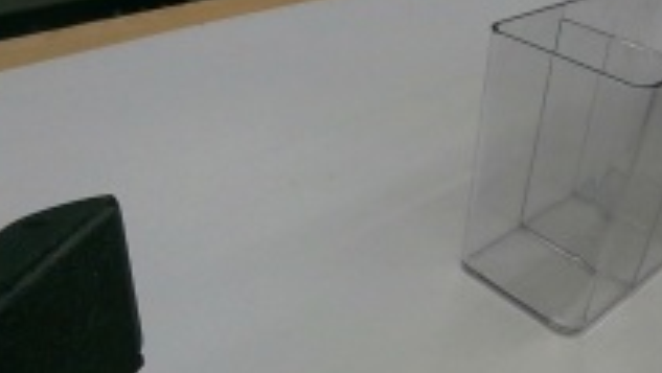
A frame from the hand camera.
Checking: how far is the spot at column 484, row 330 from the box near column 613, row 170 (millimetres)?
79 millimeters
I'd like the distance from the camera to the box near column 613, row 170. [millimetres]
209 millimeters
What is the depth value of the spot at column 484, row 330 (millimetres)?
250 millimeters
Based on this photo, what's the distance between the spot at column 384, row 371 and the spot at column 334, row 208 (millimetres)?
103 millimeters
Would you say the spot at column 293, row 183 or the spot at column 384, row 371 is farther from the camera?
the spot at column 293, row 183
Which lies at a shorter distance from the camera: the spot at column 597, row 152 or the spot at column 610, row 330?
the spot at column 597, row 152
farther from camera: the spot at column 70, row 4 or the spot at column 334, row 208?
the spot at column 70, row 4
The spot at column 70, row 4 to the spot at column 610, row 330, how far (millimetres)?
1853 millimeters
